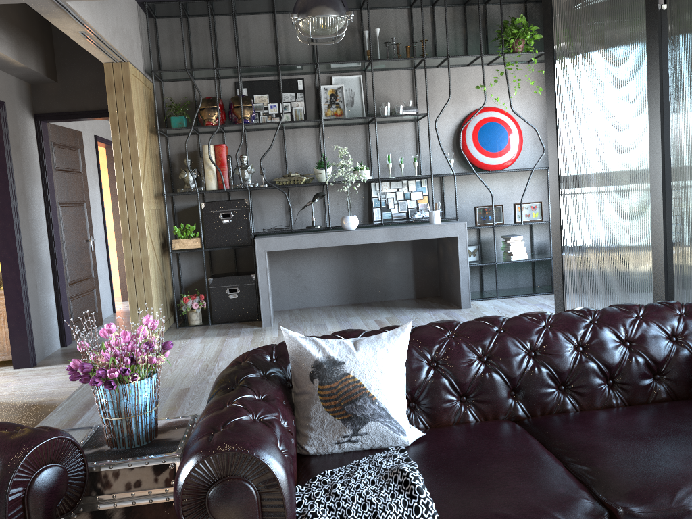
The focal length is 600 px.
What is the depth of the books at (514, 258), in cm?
668.5
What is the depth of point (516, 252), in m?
6.671
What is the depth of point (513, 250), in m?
6.682
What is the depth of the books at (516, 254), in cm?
668.4
